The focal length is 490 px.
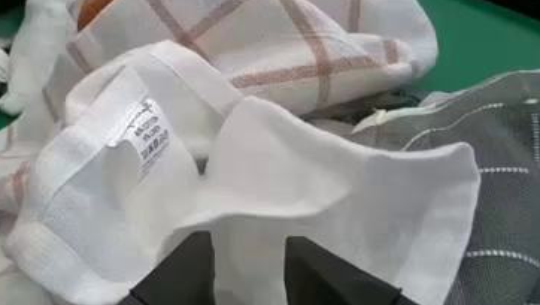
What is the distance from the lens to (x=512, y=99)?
19.7 cm

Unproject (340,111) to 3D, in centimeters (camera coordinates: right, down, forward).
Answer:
(3.7, -2.2, 26.7)

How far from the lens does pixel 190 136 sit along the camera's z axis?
21.3cm

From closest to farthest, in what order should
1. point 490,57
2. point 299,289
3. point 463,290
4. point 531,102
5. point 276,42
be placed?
point 299,289 < point 463,290 < point 531,102 < point 276,42 < point 490,57

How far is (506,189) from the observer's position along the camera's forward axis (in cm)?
16.7

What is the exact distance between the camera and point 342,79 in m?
0.249

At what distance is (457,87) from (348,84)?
0.479ft

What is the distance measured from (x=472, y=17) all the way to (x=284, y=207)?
0.335 meters

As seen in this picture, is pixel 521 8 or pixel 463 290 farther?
pixel 521 8

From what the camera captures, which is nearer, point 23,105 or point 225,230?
point 225,230

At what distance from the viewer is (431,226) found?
15.4cm

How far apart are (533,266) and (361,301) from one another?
10.0 centimetres

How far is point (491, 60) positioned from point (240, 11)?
205mm

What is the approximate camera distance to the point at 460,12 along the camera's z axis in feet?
1.435

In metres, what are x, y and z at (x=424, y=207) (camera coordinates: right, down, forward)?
(0.047, 0.017, 0.157)

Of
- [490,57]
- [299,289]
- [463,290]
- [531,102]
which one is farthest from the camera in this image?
[490,57]

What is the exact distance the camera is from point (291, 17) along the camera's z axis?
262 millimetres

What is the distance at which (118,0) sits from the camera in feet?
0.866

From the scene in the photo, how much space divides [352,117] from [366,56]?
0.034 meters

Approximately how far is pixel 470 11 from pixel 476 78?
0.323 feet

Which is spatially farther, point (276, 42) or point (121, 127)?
point (276, 42)

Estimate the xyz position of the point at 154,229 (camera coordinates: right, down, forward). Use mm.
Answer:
(-43, 28, 174)

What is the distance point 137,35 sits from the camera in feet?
0.874
